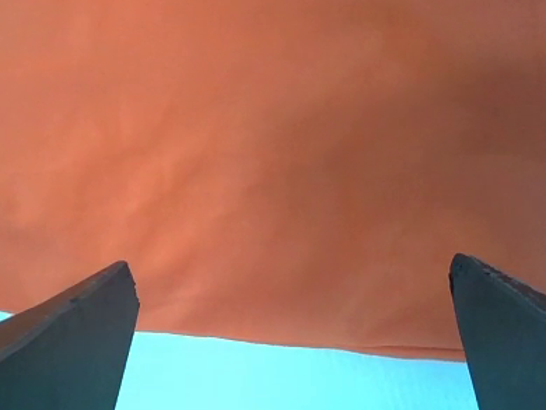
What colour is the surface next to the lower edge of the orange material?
Bright pale blue.

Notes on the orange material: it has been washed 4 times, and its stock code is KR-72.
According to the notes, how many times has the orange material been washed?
The orange material has been washed 4 times.

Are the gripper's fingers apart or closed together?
The gripper is open, with its fingers wide apart.

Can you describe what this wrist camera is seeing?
A smooth orange sheet of what looks like fabric fills most of the view, with soft creases and shading across it. Along the bottom is a strip of bright, pale blue surface. Two dark gripper fingers reach in from the lower left and lower right corners.

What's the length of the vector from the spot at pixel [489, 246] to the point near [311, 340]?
8.5 cm

